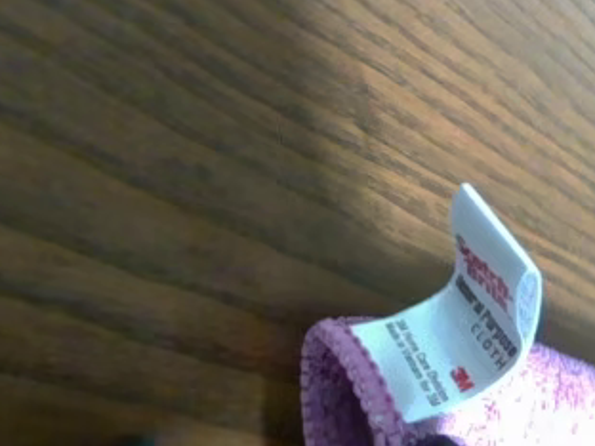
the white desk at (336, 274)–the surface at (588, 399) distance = no white desk in this image
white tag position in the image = (477, 313)
